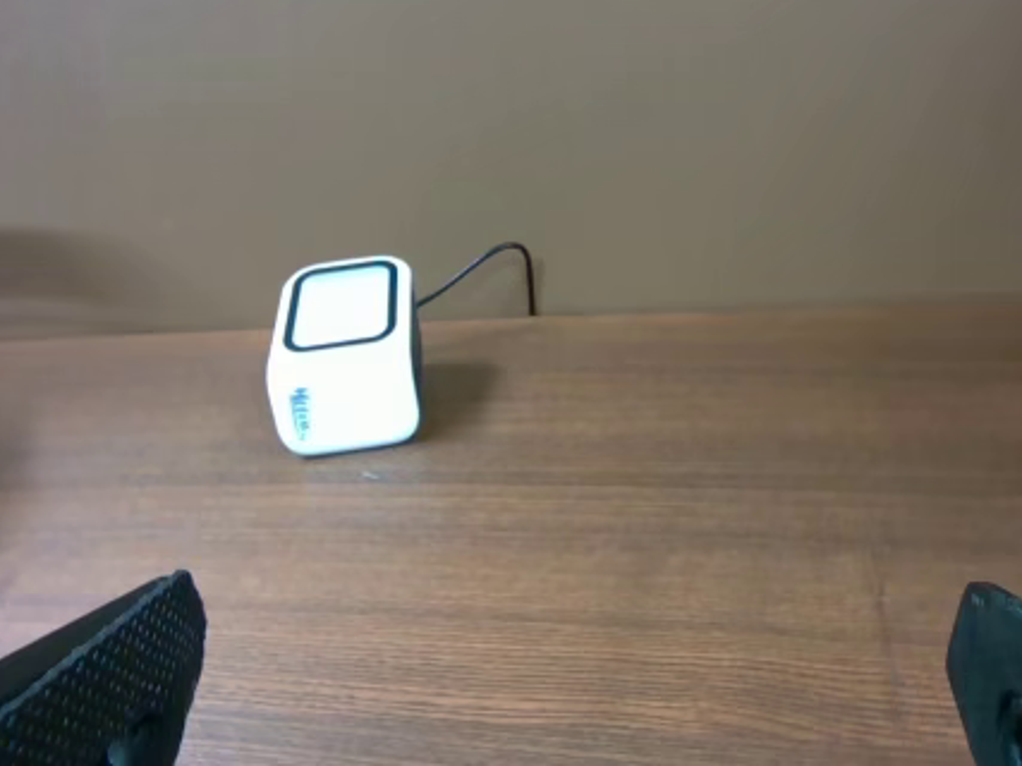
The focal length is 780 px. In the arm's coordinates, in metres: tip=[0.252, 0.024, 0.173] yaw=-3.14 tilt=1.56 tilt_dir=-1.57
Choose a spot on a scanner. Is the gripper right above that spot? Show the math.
Scanner: pixel (348, 355)
Where the gripper would land: below the picture
Error right in the picture ~ -0.156 m
Error up in the picture ~ 0.351 m
Picture right, in the arm's axes = (cos(yaw), sin(yaw)) = (cos(-3.14), sin(-3.14)) = (-1.000, -0.002)
Picture up, in the arm's axes = (-sin(yaw), cos(yaw)) = (0.002, -1.000)
Move = error right * picture right + error up * picture up = -0.156 * (-1.000, -0.002) + 0.351 * (0.002, -1.000) = (0.157, -0.351) m
New position = tip + move = (0.252, 0.024) + (0.157, -0.351) = (0.409, -0.327) m
Distance to move = sqrt(0.157**2 + (-0.351)**2) = 0.385 m
Lined up (within 0.02 m)? 0.385 >= 0.02, so no
